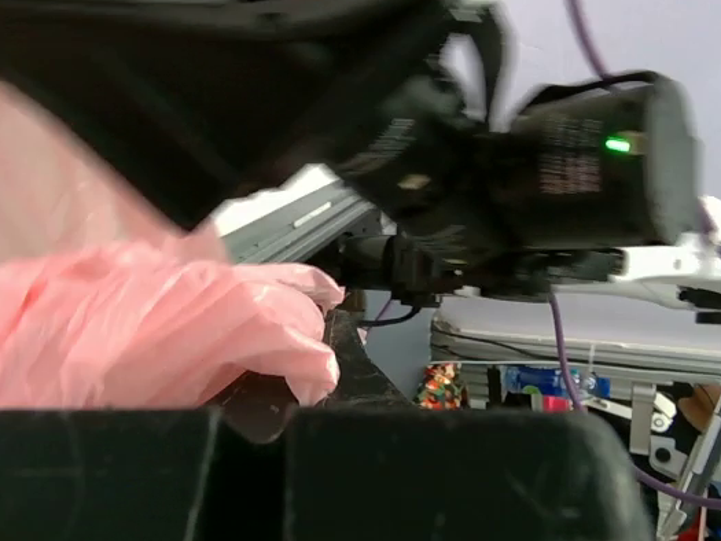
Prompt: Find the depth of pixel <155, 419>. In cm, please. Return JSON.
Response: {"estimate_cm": 3.5}

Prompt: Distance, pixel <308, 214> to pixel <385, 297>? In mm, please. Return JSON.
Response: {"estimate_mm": 185}

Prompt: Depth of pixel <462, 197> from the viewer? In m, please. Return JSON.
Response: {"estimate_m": 0.211}

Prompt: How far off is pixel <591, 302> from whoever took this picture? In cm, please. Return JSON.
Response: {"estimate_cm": 81.0}

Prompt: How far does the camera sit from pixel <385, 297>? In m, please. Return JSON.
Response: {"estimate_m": 0.698}

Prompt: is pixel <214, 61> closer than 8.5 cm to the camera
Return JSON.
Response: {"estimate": false}

